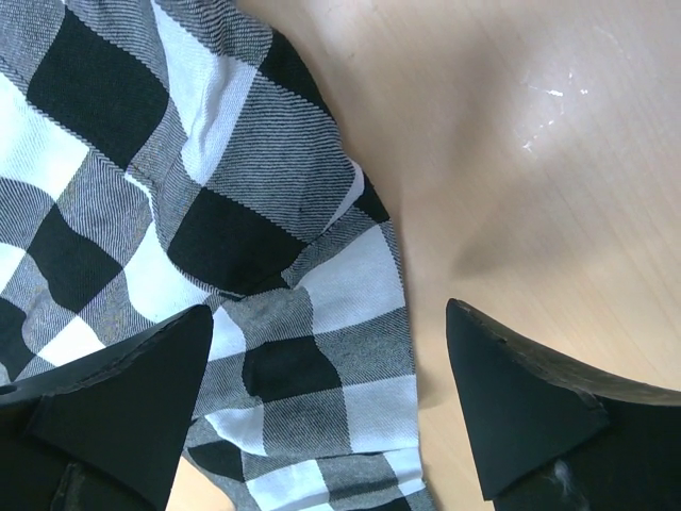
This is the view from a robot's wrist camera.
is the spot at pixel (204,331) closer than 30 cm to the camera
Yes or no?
yes

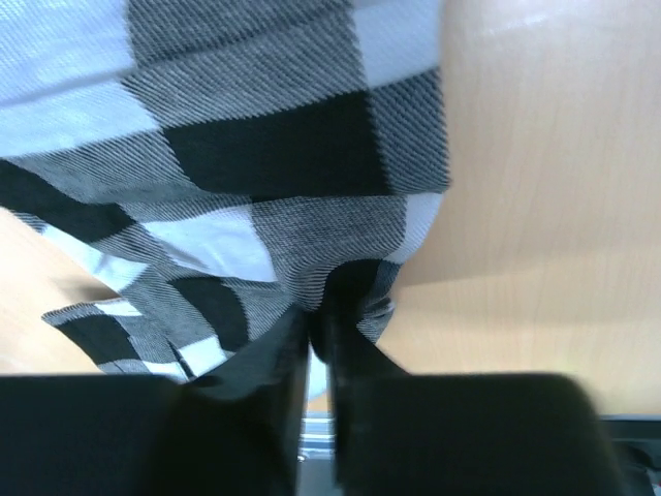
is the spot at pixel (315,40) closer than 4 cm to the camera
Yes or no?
no

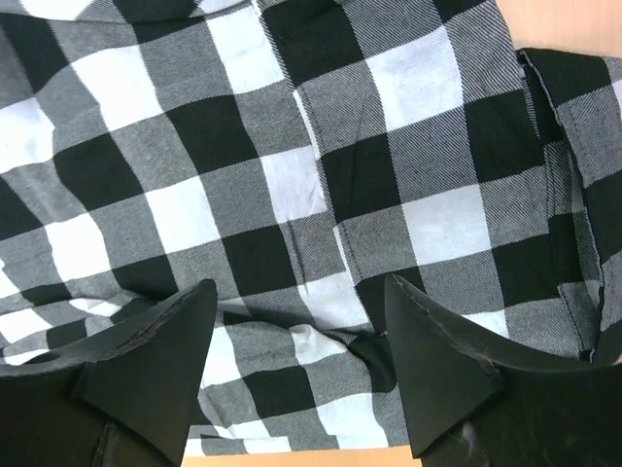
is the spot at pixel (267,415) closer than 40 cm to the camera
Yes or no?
yes

